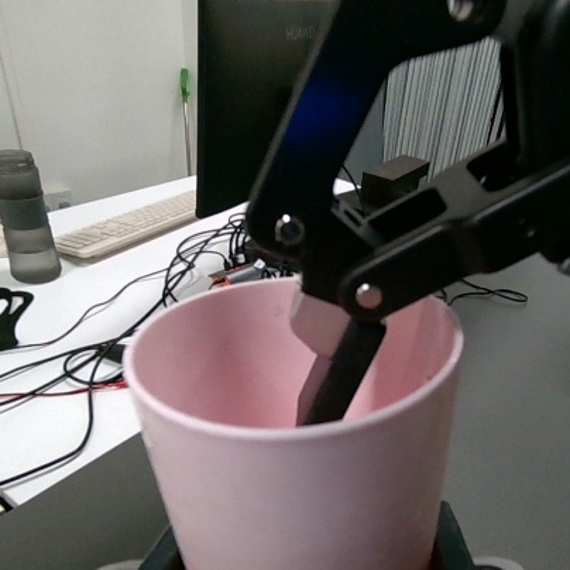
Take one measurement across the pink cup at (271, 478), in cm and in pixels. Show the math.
Real size ≈ 5.6 cm
Edges: (150, 462), (437, 500)
Apparent size = √((437 - 150)² + (500 - 462)²) = 290 px
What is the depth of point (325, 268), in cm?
10.8
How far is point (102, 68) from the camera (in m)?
2.182
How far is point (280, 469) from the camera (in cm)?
8.4
